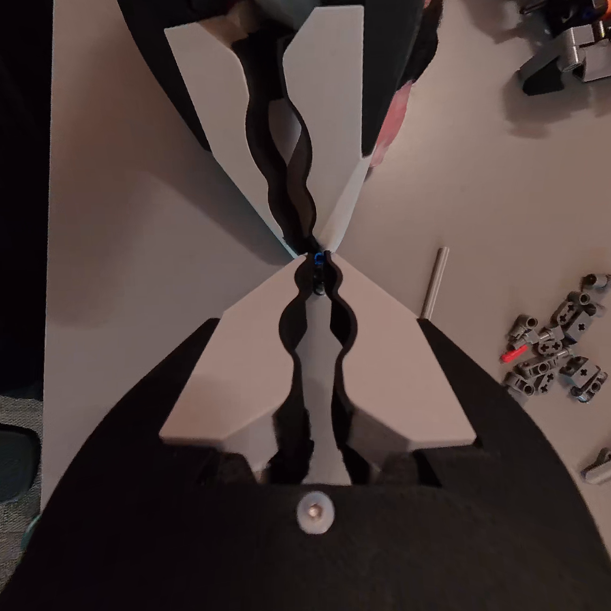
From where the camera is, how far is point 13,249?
0.186 m

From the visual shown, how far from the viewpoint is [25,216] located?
18.7 centimetres

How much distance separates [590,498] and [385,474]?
24.5 centimetres

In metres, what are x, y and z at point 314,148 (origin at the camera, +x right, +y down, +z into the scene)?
(0.004, -0.056, 0.112)

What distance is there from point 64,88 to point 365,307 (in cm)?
17.6

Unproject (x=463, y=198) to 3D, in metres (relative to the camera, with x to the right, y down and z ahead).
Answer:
(0.090, -0.061, 0.176)

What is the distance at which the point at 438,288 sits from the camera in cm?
17.8

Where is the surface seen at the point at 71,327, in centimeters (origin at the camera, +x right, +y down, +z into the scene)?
(-11.5, 1.1, 16.9)

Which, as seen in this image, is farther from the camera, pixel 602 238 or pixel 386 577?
pixel 602 238

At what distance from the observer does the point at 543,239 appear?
0.600 feet

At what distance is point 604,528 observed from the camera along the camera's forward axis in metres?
0.212

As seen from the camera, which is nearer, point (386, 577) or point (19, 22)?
point (386, 577)

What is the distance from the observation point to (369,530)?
49 millimetres

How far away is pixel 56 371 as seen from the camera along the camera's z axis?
172 mm

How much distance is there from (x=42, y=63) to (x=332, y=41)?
0.694 ft

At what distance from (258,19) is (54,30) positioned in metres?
0.110

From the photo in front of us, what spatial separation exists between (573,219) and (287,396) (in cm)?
20.9

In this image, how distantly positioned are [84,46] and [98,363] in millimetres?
152

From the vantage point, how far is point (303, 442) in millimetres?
187

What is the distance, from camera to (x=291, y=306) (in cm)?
10.0
